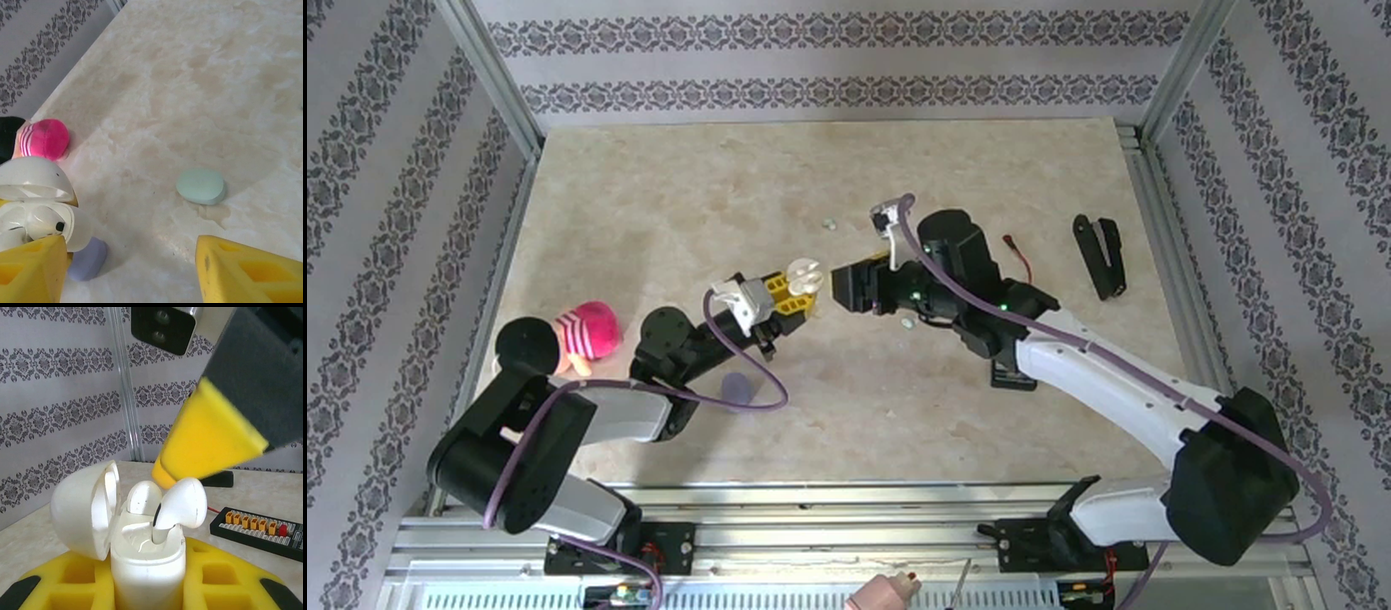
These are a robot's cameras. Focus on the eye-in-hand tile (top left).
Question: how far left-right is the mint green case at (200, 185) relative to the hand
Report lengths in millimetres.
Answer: It's 85 millimetres to the right.

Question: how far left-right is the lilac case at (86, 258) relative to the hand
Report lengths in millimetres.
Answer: It's 57 millimetres to the left.

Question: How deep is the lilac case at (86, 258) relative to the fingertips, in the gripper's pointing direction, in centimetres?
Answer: 16.4 centimetres along the approach axis.

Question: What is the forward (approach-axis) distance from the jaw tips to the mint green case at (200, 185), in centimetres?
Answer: Approx. 18.5 centimetres.

